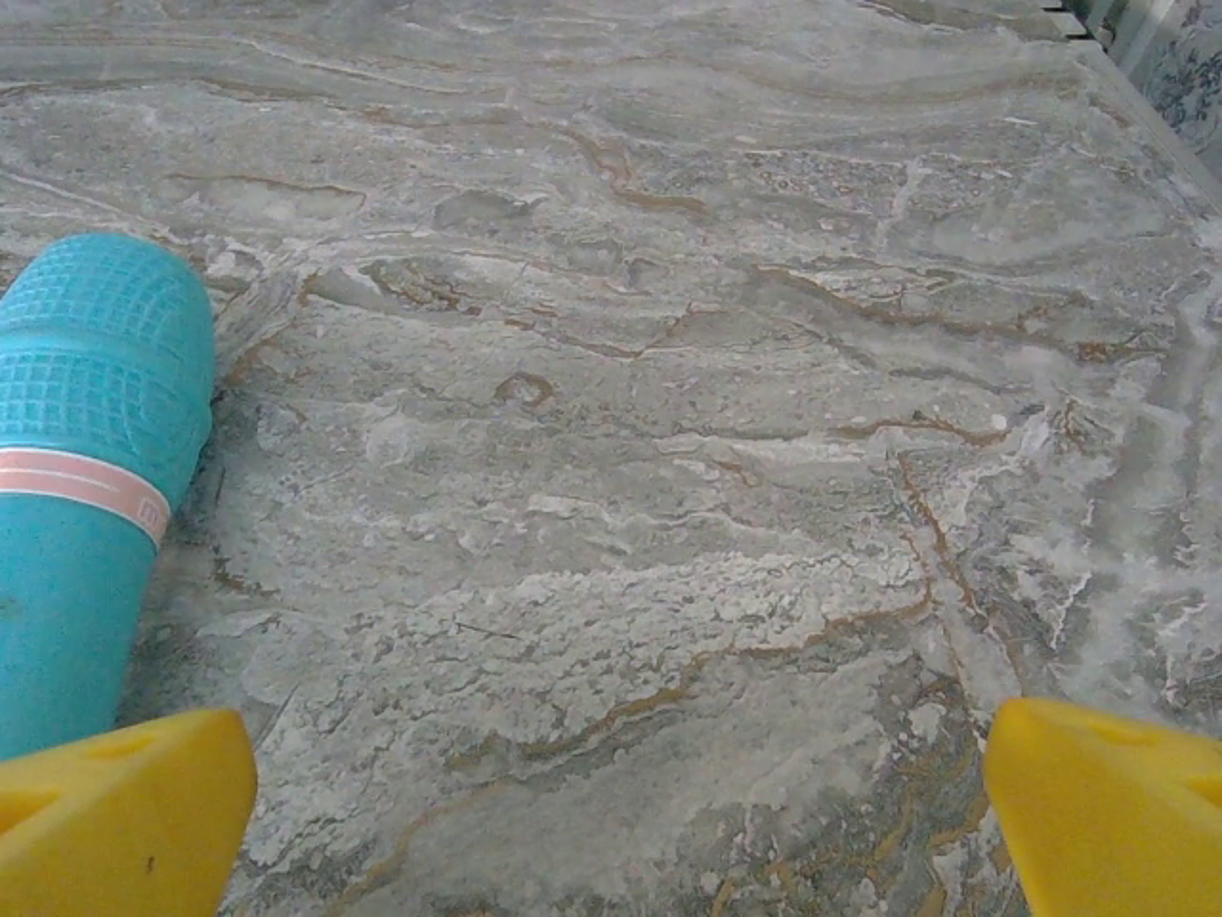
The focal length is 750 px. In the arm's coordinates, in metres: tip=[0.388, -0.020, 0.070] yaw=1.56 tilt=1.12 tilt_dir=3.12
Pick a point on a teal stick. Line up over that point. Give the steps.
Teal stick: at (86, 459)
Spot straight below the gripper: (613, 835)
Error right in the image ≈ -0.098 m
Error up in the image ≈ 0.054 m
Image right, in the arm's axes = (cos(yaw), sin(yaw)) = (cos(1.56), sin(1.56)) = (0.011, 1.000)
Image up, in the arm's axes = (-sin(yaw), cos(yaw)) = (-1.000, 0.011)
Move = error right × image right + error up × image up = -0.098 × (0.011, 1.000) + 0.054 × (-1.000, 0.011) = (-0.055, -0.097) m
New position = tip + move = (0.388, -0.020) + (-0.055, -0.097) = (0.333, -0.117) m
Length of the move = √((-0.055)² + (-0.097)²) = 0.112 m
Lined up before moving (within 0.02 m)? 0.112 ≥ 0.02, so no
